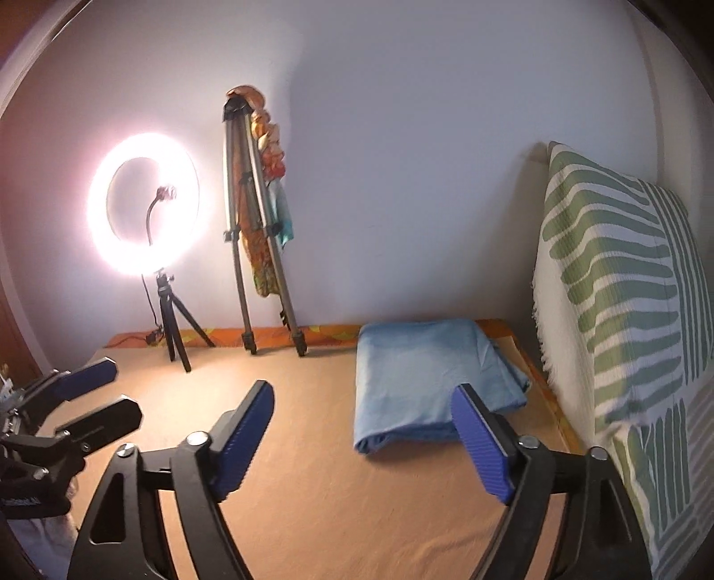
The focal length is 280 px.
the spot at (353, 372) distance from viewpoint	0.490 meters
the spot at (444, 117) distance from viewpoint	0.404 meters
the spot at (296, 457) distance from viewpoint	0.334 meters
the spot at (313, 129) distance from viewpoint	0.425 meters
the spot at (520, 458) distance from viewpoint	0.062 meters
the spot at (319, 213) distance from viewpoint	0.510 meters
